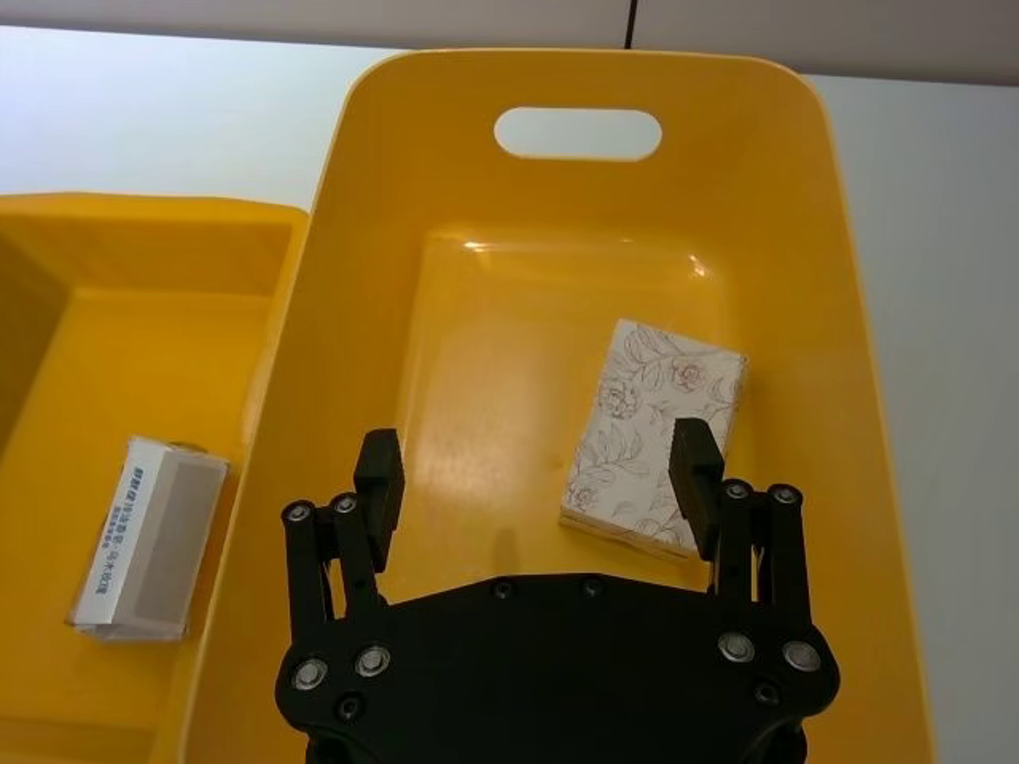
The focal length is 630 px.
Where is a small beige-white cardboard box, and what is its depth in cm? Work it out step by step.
Location: (663, 378)
Edge pixels: (624, 540), (684, 338)
Apparent span = √((684 - 624)² + (540 - 338)²) = 211 px
Physical span ≈ 10.1 cm
Distance from the camera = focal length × physical span / apparent span = 630 × 10.1 / 211 = 30.2 cm
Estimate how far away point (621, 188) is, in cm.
32.5
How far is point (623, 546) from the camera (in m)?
0.292
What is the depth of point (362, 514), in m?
0.152
